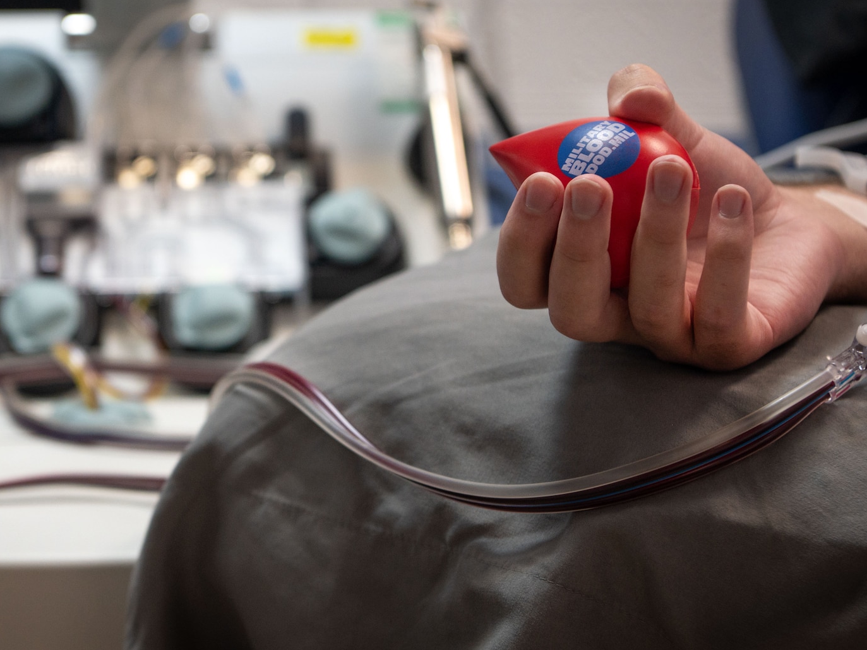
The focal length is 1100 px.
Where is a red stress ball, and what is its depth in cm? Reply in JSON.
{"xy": [602, 160], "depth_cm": 41.9}
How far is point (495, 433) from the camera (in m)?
0.49
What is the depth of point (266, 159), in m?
1.19
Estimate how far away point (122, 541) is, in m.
0.65
